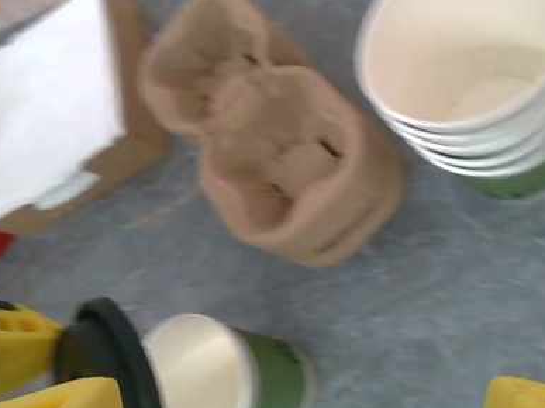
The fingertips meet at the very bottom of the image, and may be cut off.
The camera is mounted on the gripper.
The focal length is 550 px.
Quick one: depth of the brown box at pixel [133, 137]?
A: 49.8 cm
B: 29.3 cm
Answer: A
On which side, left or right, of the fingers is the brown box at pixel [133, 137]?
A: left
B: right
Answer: A
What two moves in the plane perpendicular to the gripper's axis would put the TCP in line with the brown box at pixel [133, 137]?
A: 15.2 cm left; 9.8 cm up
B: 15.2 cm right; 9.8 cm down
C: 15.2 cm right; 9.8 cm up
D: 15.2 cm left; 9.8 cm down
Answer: D
